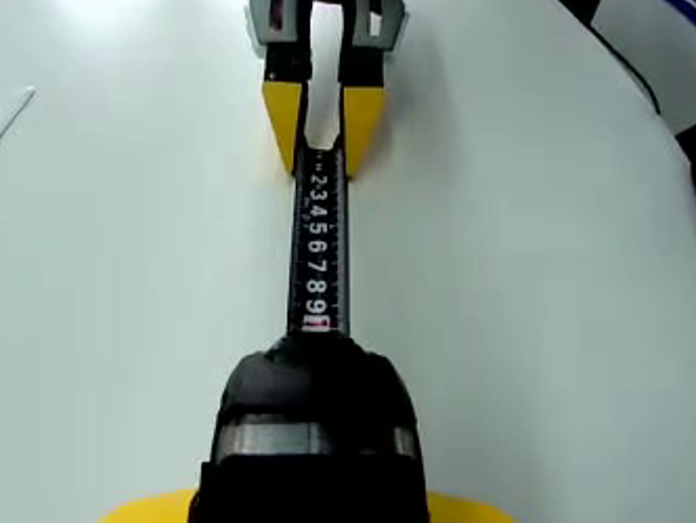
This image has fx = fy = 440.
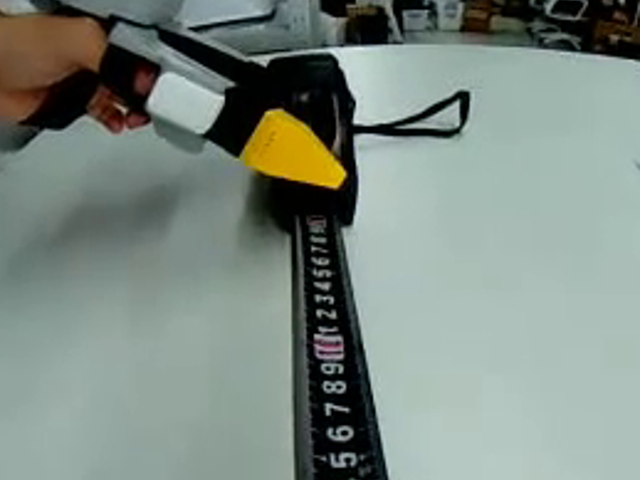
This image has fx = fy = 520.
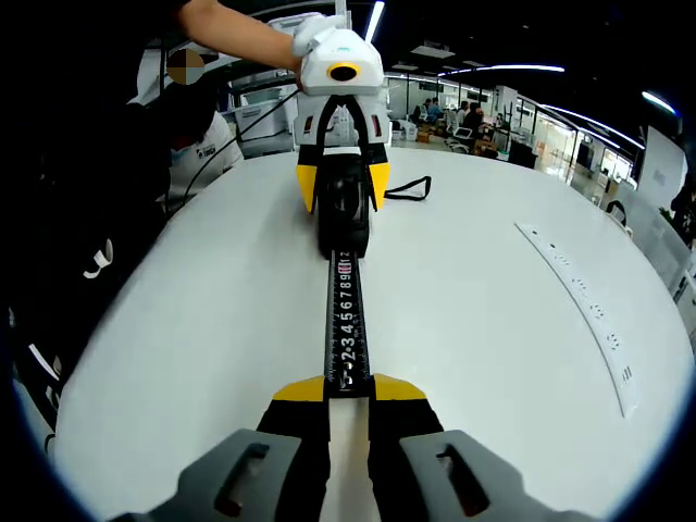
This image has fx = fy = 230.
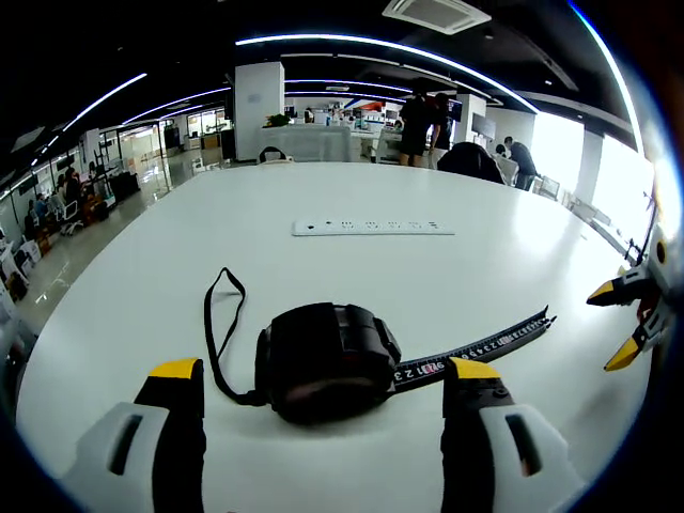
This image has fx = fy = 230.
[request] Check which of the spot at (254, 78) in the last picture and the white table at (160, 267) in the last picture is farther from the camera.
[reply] spot at (254, 78) in the last picture
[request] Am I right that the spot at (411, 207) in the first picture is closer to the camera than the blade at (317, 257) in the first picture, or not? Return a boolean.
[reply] false
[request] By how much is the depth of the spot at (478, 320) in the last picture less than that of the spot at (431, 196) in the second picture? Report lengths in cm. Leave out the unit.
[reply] 9.2
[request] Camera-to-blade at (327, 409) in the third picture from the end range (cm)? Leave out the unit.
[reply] 16.2
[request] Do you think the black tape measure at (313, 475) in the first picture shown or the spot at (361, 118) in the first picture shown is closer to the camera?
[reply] black tape measure at (313, 475) in the first picture shown
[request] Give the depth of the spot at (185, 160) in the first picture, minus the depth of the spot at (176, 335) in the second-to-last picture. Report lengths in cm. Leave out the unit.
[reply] 8.7
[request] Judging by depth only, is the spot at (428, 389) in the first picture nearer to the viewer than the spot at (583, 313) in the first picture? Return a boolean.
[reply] true
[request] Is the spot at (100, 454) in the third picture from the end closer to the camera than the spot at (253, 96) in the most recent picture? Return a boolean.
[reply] true
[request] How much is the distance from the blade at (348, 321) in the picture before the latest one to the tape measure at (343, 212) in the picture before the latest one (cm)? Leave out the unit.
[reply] 8.8
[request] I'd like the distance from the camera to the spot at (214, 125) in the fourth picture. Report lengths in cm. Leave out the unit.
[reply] 453.1
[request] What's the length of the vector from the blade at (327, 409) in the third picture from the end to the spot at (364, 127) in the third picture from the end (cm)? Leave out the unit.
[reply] 28.2
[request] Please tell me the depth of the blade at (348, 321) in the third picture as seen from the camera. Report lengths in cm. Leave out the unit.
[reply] 14.5
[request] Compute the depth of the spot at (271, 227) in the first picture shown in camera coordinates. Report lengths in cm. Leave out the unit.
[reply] 20.8
